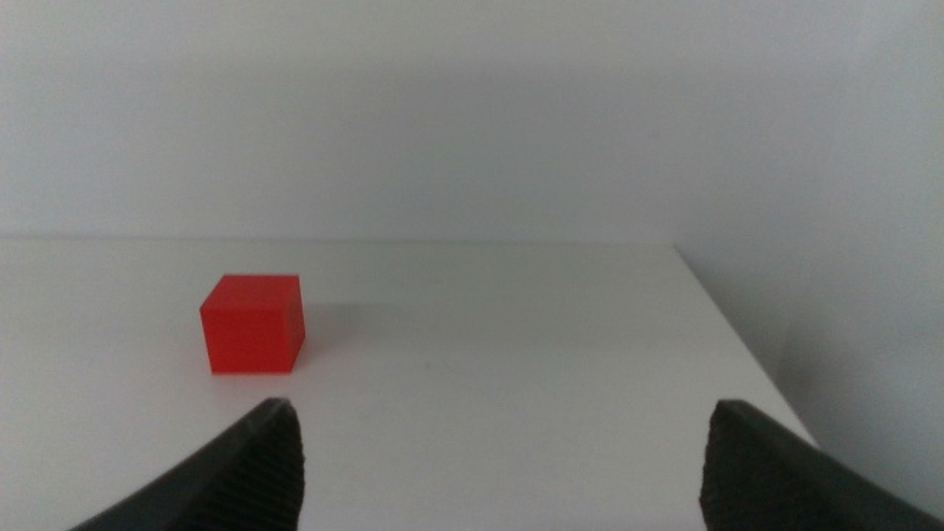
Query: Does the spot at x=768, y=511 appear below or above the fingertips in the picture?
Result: In the picture, the spot at x=768, y=511 is below the fingertips.
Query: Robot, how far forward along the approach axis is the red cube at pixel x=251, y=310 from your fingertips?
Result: Estimated 292 millimeters.
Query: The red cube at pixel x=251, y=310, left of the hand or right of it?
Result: left
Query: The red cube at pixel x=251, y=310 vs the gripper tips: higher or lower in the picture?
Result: The red cube at pixel x=251, y=310 is higher in the picture.
